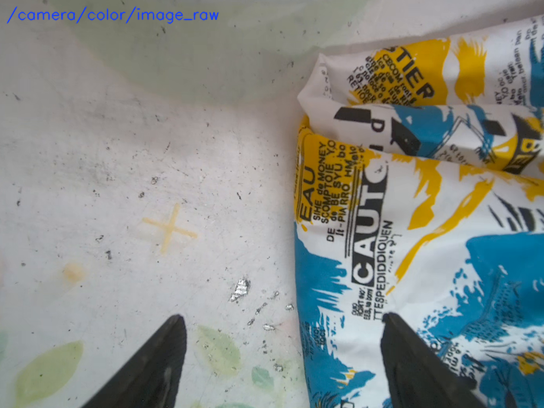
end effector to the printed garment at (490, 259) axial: 3.6 cm
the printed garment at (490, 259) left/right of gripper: right
